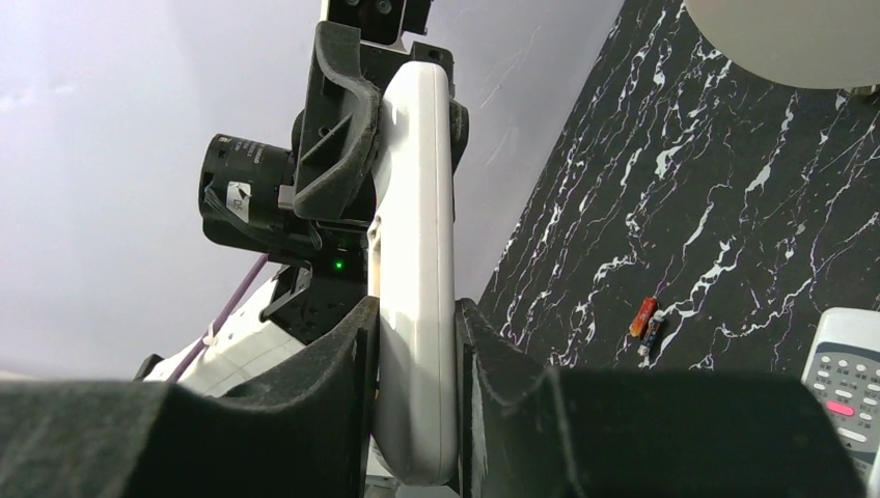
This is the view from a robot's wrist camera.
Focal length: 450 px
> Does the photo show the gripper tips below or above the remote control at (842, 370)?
above
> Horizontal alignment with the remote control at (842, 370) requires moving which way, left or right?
right
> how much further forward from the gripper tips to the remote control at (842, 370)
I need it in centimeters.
approx. 4.3 cm
